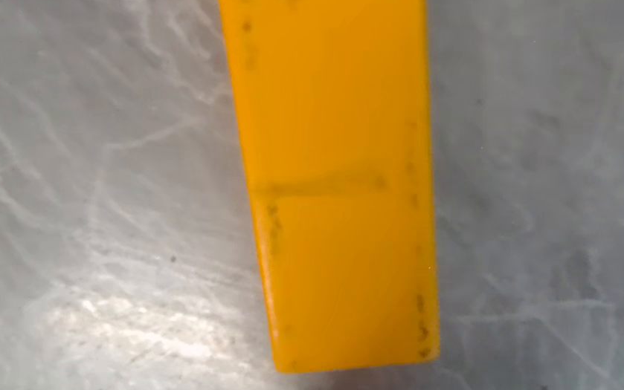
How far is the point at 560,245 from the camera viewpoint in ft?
0.298

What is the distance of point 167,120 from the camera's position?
3.68 inches

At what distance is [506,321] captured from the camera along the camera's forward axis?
0.096 meters

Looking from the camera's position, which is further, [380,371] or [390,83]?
[380,371]

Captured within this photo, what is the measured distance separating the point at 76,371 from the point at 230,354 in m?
0.032

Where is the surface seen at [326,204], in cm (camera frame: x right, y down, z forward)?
(0.3, 0.2, 8.0)

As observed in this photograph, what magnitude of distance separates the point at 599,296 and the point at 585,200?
0.063 ft

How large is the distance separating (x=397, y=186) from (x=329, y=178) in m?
0.011

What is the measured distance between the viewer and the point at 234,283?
10.0 cm

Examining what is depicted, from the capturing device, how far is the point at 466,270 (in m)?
0.094

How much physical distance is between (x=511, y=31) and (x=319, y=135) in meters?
0.038

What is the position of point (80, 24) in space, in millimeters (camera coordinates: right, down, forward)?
(-38, -26, 91)

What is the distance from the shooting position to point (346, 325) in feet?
0.275

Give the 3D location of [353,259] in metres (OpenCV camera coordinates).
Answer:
(0.007, 0.010, 0.081)

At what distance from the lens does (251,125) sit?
0.077 meters

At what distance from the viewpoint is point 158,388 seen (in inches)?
4.23

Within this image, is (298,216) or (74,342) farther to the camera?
(74,342)

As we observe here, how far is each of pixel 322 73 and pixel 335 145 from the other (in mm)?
10

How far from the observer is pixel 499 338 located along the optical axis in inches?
3.81
